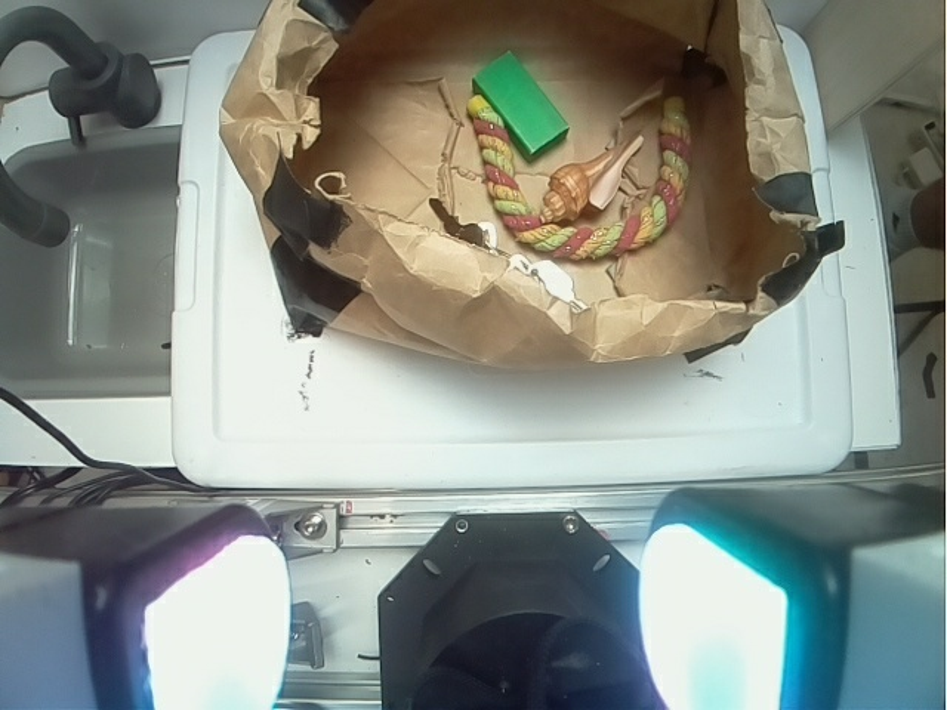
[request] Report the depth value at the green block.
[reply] 29.2 centimeters
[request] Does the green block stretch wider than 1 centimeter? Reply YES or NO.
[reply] YES
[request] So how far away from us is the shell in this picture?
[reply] 28.4 centimeters
